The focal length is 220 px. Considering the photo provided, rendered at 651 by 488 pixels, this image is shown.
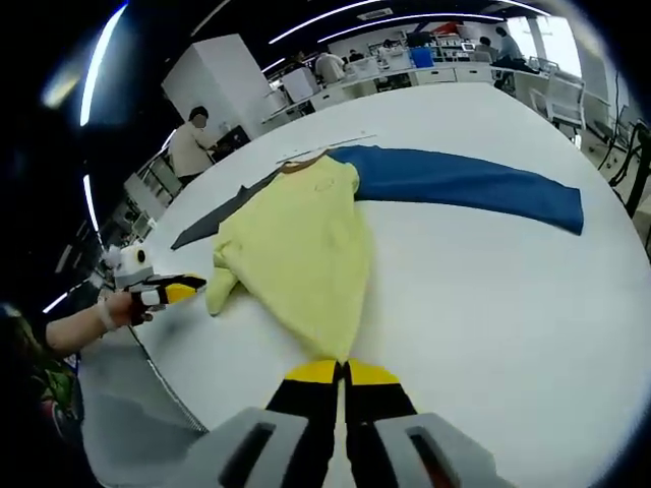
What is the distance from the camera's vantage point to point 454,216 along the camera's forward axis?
0.645ft

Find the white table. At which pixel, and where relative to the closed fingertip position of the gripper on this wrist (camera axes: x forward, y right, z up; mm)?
[488, 305], offset (4, 103, 21)

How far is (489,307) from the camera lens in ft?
0.429

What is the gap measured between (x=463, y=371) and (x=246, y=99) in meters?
3.320

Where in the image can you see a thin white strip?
[331,144]

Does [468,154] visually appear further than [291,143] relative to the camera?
No

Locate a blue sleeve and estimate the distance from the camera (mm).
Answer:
(468,188), 207 mm

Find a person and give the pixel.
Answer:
[193, 142]

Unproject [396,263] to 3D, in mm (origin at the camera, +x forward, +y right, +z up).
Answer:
(192, 53, -3)

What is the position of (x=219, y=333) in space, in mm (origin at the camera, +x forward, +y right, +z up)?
(228, -149, -93)

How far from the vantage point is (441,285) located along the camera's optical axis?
0.160 meters

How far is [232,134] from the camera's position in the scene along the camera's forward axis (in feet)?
7.117

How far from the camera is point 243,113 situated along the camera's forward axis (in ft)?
7.003

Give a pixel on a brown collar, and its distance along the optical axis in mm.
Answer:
[305,163], 413 mm

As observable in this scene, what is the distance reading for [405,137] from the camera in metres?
0.349

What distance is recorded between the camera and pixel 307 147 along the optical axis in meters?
0.517

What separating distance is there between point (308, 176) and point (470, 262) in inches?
12.04

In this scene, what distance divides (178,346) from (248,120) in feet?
9.674

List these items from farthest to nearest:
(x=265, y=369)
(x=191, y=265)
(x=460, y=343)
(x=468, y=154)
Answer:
(x=191, y=265) → (x=468, y=154) → (x=265, y=369) → (x=460, y=343)

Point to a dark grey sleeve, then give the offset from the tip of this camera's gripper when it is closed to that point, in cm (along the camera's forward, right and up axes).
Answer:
(202,226), offset (36.9, -37.9, 14.8)

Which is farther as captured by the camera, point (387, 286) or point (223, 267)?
point (223, 267)

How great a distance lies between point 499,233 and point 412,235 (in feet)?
0.298

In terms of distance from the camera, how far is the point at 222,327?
232mm
